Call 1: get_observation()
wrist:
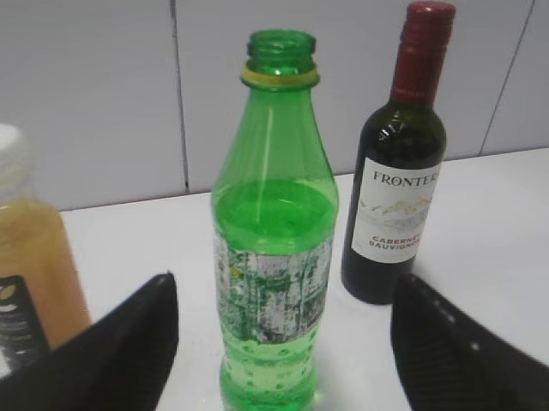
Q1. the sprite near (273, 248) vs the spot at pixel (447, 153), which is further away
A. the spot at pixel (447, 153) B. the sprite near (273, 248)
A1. A

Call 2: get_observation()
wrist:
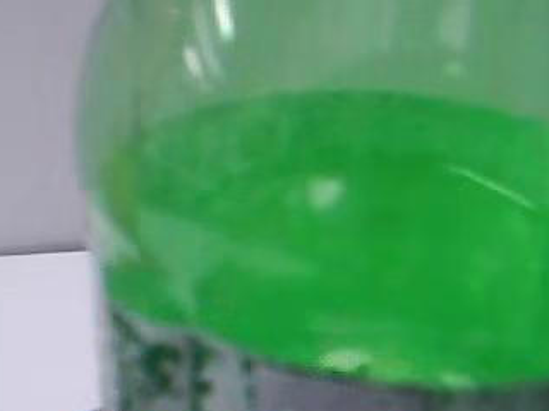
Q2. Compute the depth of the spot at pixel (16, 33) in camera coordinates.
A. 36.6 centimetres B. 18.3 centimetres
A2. A

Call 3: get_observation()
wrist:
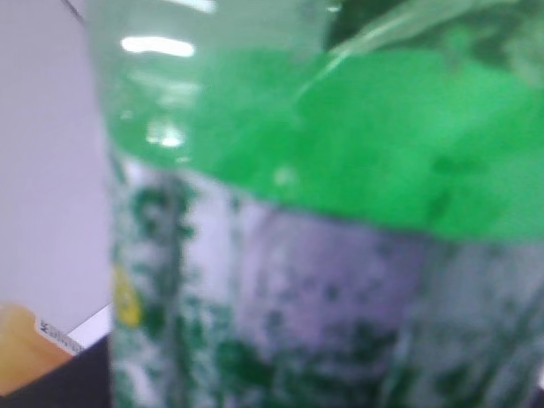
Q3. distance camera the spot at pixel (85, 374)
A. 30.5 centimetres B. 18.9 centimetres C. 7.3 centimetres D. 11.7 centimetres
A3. C

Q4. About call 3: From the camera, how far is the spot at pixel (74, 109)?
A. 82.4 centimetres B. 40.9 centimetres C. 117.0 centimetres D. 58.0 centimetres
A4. B

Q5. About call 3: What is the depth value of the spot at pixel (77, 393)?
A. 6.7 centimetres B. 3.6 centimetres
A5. A

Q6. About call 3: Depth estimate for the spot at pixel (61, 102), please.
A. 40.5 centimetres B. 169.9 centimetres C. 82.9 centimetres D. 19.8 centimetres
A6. A

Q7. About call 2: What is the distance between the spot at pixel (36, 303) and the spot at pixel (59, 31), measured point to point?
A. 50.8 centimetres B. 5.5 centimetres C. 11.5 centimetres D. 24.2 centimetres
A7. C

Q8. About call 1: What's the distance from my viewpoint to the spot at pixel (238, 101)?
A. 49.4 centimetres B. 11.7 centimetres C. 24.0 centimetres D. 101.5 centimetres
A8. A

